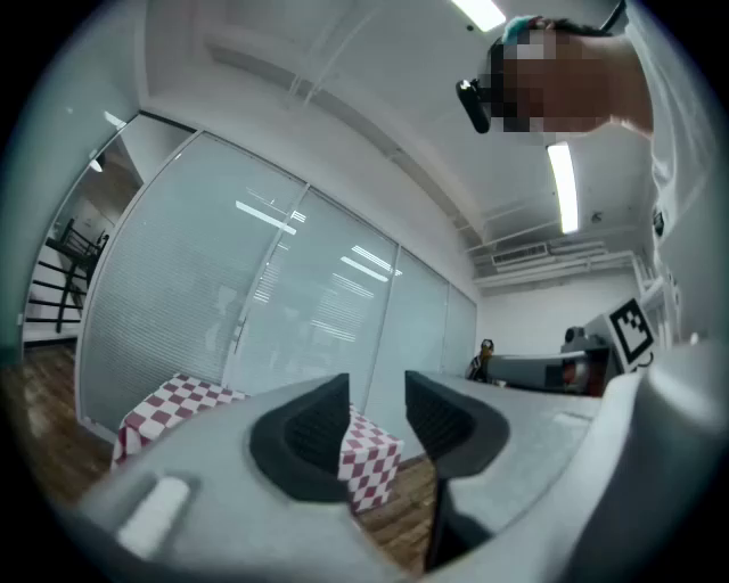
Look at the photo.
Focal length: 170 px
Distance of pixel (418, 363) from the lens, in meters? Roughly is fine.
2.11 m.

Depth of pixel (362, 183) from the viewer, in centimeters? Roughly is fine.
196 cm.

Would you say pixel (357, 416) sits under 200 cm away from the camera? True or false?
True.

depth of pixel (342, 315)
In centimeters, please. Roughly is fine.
156 cm.

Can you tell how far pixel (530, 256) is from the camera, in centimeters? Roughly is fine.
260 cm.

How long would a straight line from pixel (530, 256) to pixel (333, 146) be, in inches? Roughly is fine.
150 in.

